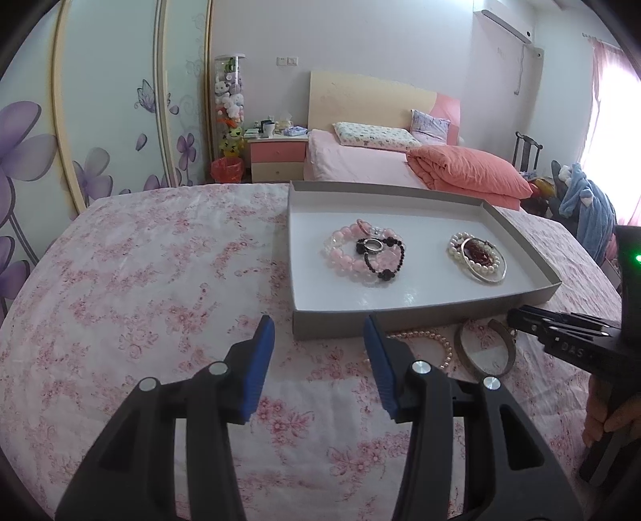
If you measured from the camera, would point (187,194) or point (472,352) be closer?
Point (472,352).
How far is point (498,408) from where the picture was taken (cm)? A rough figure will do.
5 centimetres.
Camera distance of point (266,204) (cm)? A rough figure will do.
33 centimetres.
Could you check if point (264,395) is closer to the camera than 30 centimetres?
Yes.
Please identify which of point (248,197) and point (426,328) is nearest the camera.
Point (426,328).
Can you measure point (248,197) to point (498,408) (cm)? A rough figure will do.
36 centimetres.
Distance, point (187,194) to point (426,328) (cm)? A rough figure will do.
37 centimetres.
